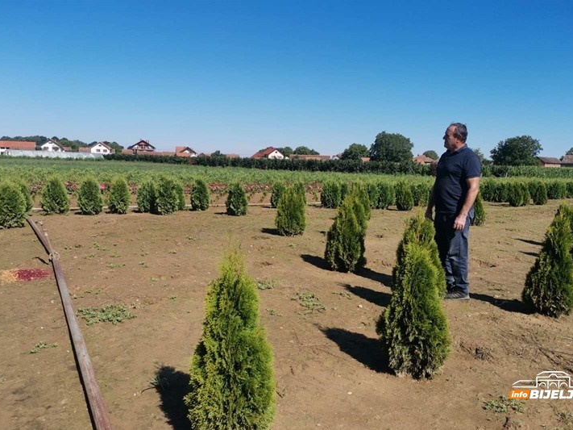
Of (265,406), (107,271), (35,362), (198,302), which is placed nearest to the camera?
(265,406)

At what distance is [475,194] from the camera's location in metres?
5.60

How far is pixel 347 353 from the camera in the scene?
4.53 meters

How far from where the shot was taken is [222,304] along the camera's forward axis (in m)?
2.96

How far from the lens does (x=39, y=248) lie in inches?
366

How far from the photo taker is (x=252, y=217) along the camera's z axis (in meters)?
15.0

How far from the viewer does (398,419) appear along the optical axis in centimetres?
338

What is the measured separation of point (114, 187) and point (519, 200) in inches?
857

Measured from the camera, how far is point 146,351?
449 centimetres

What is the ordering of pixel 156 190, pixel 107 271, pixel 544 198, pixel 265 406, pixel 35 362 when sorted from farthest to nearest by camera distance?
1. pixel 544 198
2. pixel 156 190
3. pixel 107 271
4. pixel 35 362
5. pixel 265 406

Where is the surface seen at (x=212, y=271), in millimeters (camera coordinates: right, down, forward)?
(-1363, 1039, 7533)

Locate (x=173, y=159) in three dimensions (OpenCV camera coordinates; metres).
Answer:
(-20.95, -10.33, 76.14)

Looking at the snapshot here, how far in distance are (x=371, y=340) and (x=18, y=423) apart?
3580 mm

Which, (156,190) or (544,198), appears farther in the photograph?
(544,198)

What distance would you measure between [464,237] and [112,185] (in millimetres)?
12407

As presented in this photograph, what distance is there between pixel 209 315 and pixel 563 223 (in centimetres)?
524

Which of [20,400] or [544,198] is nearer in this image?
[20,400]

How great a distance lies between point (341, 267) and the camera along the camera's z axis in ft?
26.0

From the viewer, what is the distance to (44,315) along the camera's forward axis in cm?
555

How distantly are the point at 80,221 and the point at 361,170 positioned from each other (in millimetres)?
51387

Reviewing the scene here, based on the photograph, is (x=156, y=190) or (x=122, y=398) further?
(x=156, y=190)

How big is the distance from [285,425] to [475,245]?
371 inches

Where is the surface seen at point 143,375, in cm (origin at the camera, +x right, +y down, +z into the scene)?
(-140, 157, 400)
